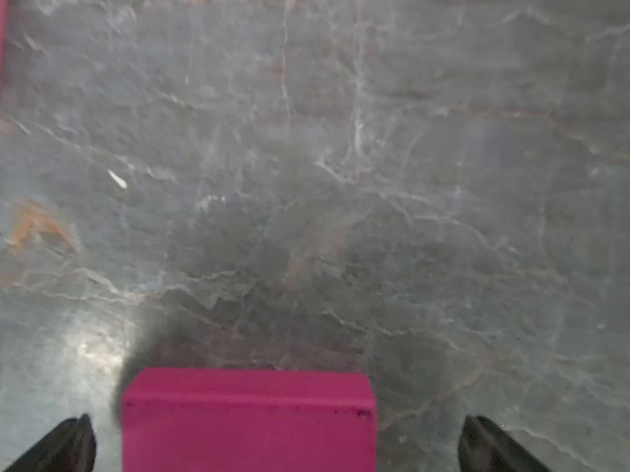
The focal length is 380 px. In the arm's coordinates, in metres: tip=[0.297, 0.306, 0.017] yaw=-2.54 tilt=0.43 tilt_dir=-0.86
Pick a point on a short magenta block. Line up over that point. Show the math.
Short magenta block: pixel (247, 446)
Going straight down, the gripper lands at: (279, 436)
Error right in the picture ≈ -0.007 m
Error up in the picture ≈ 0.001 m
Picture right, in the arm's axes = (cos(yaw), sin(yaw)) = (cos(-2.54), sin(-2.54)) = (-0.824, -0.566)
Picture up, in the arm's axes = (-sin(yaw), cos(yaw)) = (0.566, -0.824)
Move = error right * picture right + error up * picture up = -0.007 * (-0.824, -0.566) + 0.001 * (0.566, -0.824) = (0.006, 0.003) m
Goal = tip + move = (0.297, 0.306) + (0.006, 0.003) = (0.303, 0.309) m
Distance to move = sqrt(0.006^2 + 0.003^2) = 0.007 m
Lined up before moving (within 0.02 m)? 0.007 < 0.02, so yes
